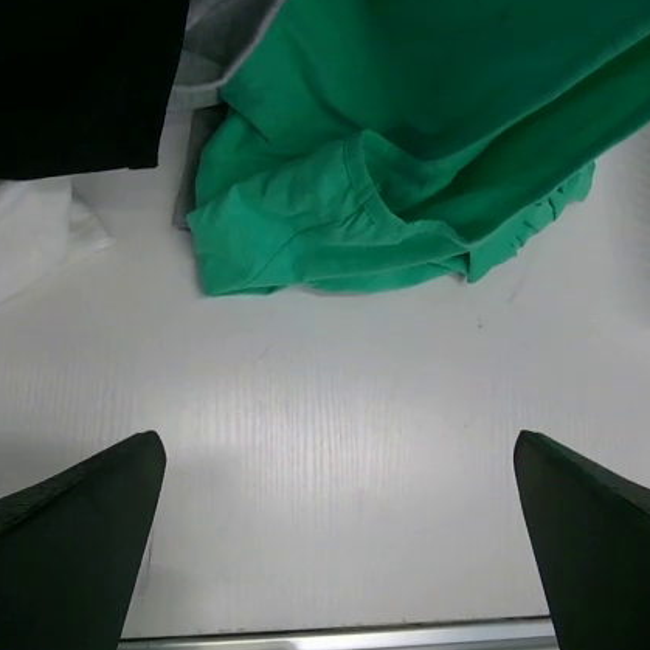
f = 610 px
If the fabric at (34,230) were dragged vertically to the bottom of the photo, would the bottom-left quarter contain it? Format: JSON
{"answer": "yes"}
After exchanging the two side halves of this picture, would the right half contain the part of the grey garment at (227,22)? Format: JSON
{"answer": "yes"}
Compared with panning left, does panning the camera right carry less or more chance of the fabric at (34,230) blocking the middle of the view? Format: JSON
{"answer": "less"}
